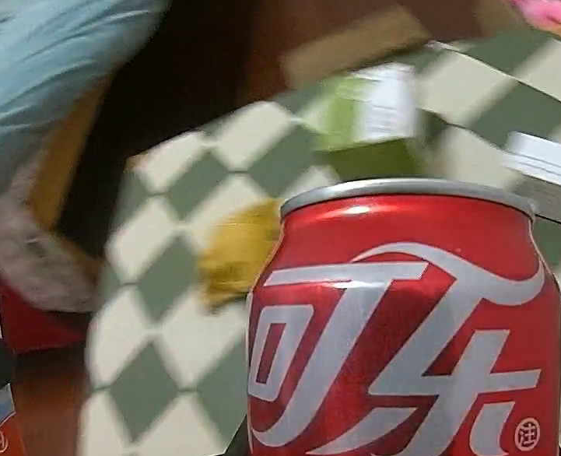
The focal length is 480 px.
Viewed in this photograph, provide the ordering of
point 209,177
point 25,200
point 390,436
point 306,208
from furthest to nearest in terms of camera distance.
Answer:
1. point 25,200
2. point 209,177
3. point 306,208
4. point 390,436

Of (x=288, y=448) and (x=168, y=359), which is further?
(x=168, y=359)

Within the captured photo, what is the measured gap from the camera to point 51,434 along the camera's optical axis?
1.013m

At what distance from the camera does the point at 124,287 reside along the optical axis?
0.462m

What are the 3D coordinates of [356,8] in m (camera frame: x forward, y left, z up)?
(1.336, -0.196, 0.665)

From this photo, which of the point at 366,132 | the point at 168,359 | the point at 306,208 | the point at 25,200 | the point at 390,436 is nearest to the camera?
the point at 390,436

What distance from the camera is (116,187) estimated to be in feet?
4.476

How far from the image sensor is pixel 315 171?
420 mm

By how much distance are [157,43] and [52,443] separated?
1483 millimetres

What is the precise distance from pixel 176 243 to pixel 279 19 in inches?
49.26

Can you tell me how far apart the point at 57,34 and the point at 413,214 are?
1013 mm

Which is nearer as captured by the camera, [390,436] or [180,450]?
[390,436]

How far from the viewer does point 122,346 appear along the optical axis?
42.3cm

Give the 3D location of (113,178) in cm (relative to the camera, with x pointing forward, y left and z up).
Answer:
(140.2, 51.4, 15.8)

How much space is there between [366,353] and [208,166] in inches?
17.64

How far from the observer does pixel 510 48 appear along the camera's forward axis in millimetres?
400

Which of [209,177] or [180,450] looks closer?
[180,450]

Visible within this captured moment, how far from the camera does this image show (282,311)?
76 millimetres

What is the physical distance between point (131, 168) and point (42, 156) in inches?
14.28

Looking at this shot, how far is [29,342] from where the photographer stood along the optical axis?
3.362 ft

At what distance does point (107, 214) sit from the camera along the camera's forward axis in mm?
1319

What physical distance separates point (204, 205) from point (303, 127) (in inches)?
4.77

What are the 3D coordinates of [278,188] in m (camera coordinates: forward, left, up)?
(0.430, 0.003, 0.035)
